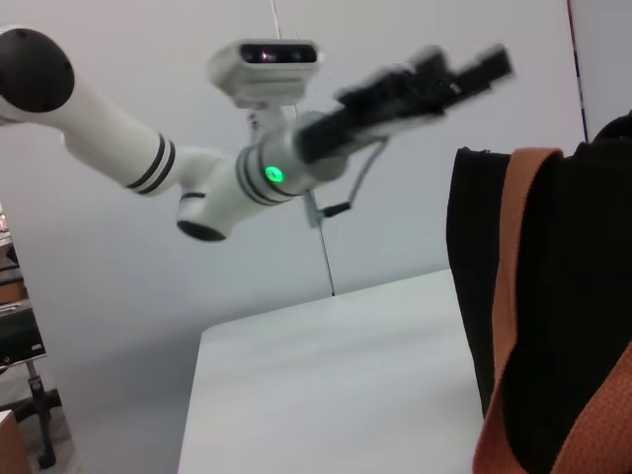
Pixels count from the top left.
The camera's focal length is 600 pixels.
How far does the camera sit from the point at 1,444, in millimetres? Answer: about 1344 mm
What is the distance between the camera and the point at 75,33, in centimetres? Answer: about 77.1 cm
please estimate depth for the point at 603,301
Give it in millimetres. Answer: about 245 mm
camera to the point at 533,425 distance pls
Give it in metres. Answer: about 0.292 m
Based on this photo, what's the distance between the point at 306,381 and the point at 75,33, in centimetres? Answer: about 53.4 cm
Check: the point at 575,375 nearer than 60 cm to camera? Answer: yes
